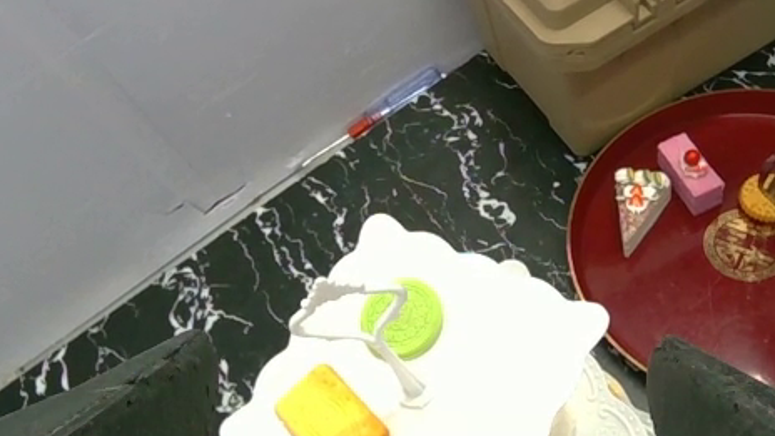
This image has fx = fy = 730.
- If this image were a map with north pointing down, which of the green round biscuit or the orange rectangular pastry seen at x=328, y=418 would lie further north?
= the orange rectangular pastry
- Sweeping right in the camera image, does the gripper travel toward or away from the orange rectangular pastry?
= away from
